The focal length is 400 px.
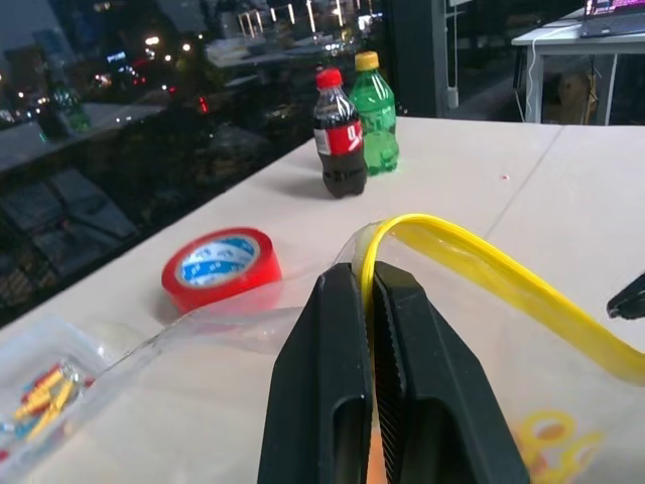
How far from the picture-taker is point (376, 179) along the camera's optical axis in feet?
1.81

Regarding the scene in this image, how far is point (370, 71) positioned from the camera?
0.50 meters

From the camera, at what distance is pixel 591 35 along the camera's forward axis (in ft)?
3.63

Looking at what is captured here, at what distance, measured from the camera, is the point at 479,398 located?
60 mm

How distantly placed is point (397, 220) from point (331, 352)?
44mm

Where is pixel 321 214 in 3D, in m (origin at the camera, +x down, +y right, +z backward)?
(-0.039, 0.001, -0.505)

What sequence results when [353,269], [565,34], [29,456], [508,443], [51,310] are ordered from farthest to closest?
[565,34] > [51,310] > [29,456] > [353,269] > [508,443]

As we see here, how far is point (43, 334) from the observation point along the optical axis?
38.5 cm

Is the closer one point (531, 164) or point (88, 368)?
point (88, 368)

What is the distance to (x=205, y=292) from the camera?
0.34 m

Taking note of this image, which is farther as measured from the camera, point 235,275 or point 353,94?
point 353,94

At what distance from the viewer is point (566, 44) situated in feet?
3.75

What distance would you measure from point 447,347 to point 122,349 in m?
0.37

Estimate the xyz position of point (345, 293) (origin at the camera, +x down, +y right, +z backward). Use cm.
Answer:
(0.9, 0.5, -7.6)

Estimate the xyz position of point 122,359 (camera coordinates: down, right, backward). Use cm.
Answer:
(10.2, -17.6, -35.1)

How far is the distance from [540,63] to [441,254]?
1.47 metres

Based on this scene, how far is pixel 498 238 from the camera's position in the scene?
39.4 centimetres

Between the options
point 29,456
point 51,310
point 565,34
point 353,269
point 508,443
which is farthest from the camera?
point 565,34

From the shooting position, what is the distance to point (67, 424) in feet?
0.97

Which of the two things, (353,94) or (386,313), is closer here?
(386,313)

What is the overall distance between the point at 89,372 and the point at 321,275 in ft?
1.10

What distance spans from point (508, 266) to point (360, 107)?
1.452ft

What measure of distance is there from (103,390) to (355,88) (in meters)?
0.43
